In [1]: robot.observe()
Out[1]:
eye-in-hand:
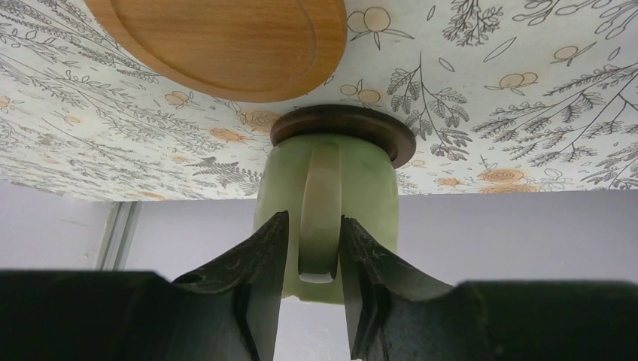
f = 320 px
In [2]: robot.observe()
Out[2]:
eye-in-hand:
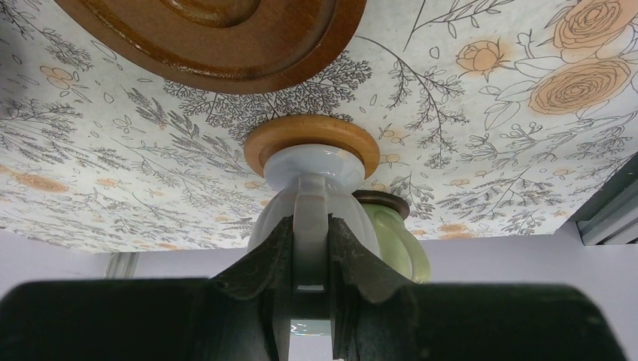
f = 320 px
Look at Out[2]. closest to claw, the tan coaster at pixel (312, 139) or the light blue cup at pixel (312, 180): light blue cup
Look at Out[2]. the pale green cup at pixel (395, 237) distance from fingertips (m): 0.103
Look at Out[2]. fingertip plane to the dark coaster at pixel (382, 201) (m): 0.084
